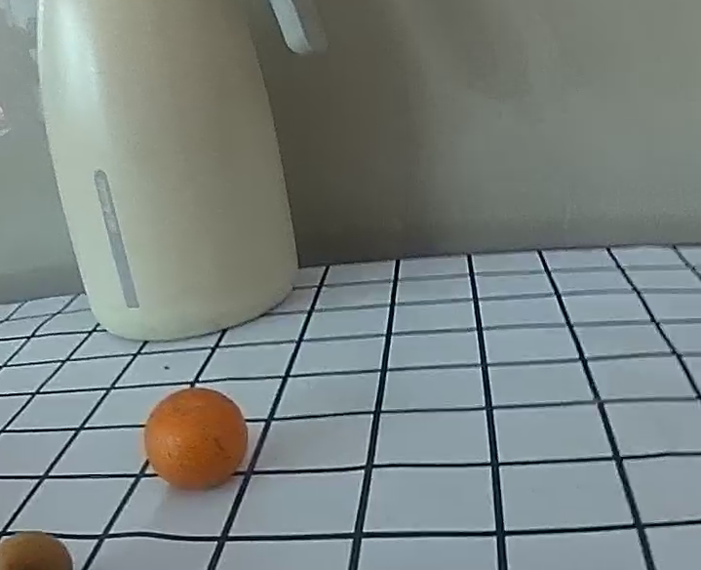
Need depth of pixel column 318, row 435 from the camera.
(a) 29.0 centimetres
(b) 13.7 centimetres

a

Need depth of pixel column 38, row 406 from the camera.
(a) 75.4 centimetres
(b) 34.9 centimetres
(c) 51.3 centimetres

b

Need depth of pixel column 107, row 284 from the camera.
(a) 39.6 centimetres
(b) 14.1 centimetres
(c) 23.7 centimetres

a

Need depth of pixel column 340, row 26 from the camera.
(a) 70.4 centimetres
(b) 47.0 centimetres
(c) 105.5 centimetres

b

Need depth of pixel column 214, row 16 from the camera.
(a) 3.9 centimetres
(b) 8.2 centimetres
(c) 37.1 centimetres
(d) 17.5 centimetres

c

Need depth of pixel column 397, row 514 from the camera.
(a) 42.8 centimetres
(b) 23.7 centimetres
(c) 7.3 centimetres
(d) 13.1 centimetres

b

